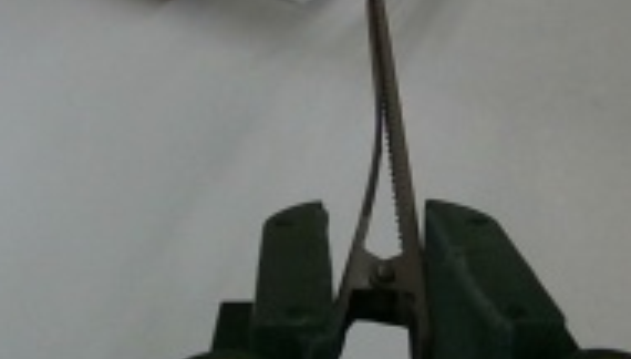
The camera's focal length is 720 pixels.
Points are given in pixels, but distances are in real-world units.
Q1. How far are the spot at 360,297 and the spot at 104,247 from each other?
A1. approx. 142 mm

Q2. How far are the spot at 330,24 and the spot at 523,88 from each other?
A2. approx. 76 mm

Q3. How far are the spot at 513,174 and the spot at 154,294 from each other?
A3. approx. 118 mm

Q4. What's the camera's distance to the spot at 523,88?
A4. approx. 253 mm

